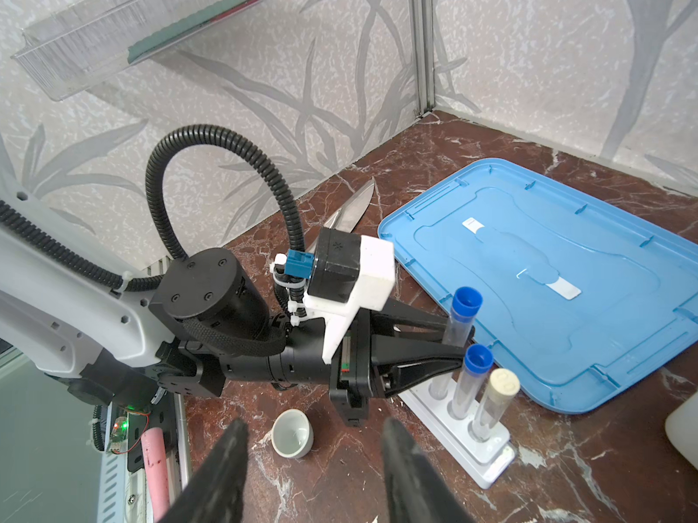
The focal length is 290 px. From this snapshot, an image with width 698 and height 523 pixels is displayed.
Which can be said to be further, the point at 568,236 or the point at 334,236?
the point at 568,236

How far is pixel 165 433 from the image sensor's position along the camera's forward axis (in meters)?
0.37

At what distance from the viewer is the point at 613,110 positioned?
489mm

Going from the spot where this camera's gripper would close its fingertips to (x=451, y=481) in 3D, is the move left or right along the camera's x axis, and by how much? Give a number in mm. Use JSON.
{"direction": "right", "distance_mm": 110}

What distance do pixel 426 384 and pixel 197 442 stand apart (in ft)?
1.01

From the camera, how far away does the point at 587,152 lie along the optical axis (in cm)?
54.1

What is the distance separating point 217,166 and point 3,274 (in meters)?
0.50

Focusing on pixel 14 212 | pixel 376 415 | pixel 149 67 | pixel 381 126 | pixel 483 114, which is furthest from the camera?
pixel 381 126

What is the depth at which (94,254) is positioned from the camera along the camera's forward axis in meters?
0.19

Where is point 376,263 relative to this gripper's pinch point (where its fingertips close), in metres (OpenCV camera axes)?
(0.027, -0.050, 0.070)

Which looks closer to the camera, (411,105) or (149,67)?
(149,67)

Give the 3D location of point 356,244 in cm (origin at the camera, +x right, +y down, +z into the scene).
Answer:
(0.3, -0.9, 16.9)

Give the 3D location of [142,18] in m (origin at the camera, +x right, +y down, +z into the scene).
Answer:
(-0.290, -0.321, 0.381)

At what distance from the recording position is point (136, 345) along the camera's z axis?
0.684 ft

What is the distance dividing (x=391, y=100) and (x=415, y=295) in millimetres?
512

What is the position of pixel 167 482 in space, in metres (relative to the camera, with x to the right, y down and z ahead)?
(-0.220, 0.251, 0.329)

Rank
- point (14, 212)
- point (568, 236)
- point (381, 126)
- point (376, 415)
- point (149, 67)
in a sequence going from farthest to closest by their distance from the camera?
point (381, 126) > point (149, 67) > point (568, 236) > point (376, 415) > point (14, 212)

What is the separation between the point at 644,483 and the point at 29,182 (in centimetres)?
88.4

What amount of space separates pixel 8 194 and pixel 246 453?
0.21m

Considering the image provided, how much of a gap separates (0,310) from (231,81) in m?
0.49

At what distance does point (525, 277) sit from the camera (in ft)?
1.33

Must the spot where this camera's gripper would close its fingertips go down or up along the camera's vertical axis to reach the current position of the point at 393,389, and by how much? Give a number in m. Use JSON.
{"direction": "down", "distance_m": 0.043}

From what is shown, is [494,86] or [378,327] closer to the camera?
[378,327]

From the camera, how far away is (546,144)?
1.829ft

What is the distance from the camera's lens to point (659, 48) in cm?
41.7

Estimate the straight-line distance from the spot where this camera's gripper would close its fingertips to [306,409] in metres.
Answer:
0.30

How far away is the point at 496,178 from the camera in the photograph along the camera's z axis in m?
0.52
